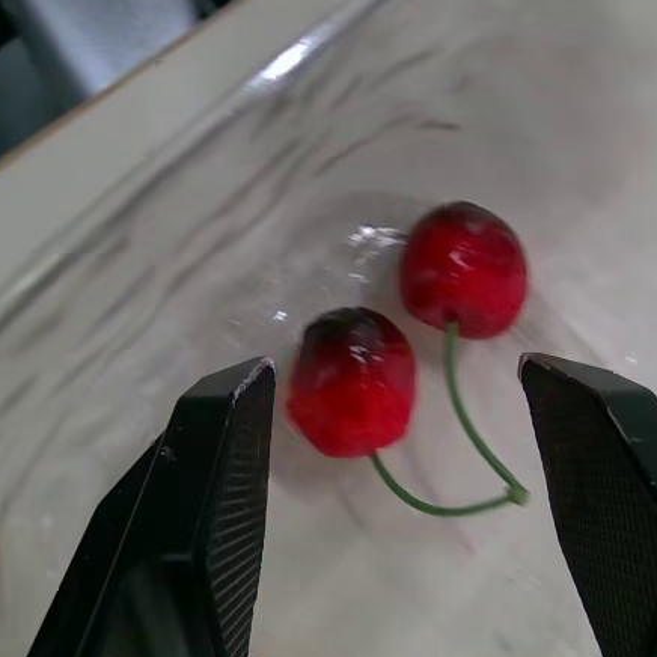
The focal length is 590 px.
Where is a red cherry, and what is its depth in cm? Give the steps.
Pixel: (353, 378)
Edges: (340, 457), (367, 309)
Size in pixels = sqrt((367 - 340)^2 + (457 - 309)^2) = 150 px
True size: about 3.0 cm
Distance from the camera = focal length * true size / size in pixels = 590 * 3.0 / 150 = 11.8 cm
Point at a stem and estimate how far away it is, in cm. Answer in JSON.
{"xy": [449, 371], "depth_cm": 14.0}
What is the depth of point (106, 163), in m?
0.128
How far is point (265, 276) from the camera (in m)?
0.135
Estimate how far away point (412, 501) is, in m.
0.136
